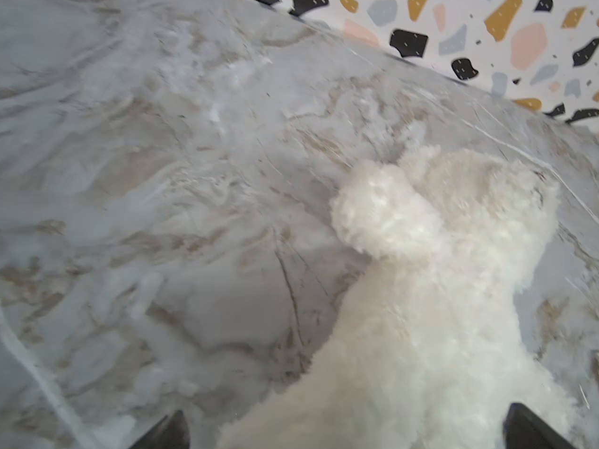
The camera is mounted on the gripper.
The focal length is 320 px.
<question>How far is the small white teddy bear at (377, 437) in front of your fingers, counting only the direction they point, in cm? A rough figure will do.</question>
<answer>about 2cm</answer>
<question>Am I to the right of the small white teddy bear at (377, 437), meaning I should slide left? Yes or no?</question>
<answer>no</answer>
